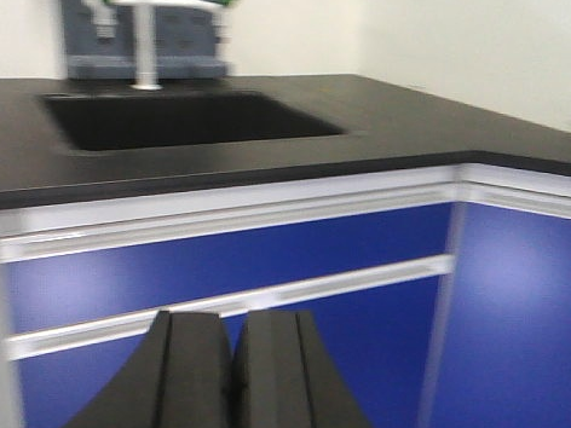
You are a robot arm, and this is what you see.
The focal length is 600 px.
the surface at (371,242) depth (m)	1.014
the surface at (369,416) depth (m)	1.163
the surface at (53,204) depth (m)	0.731
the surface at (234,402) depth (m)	0.094
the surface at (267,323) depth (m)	0.113
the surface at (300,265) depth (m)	0.958
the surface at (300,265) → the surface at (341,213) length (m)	0.106
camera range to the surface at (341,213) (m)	0.964
